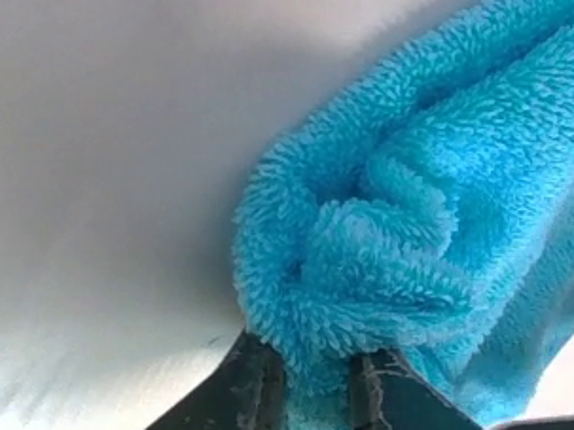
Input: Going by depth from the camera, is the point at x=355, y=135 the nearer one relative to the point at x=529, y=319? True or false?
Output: True
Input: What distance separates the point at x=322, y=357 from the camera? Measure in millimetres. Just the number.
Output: 128
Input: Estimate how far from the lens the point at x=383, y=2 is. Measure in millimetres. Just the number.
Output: 126
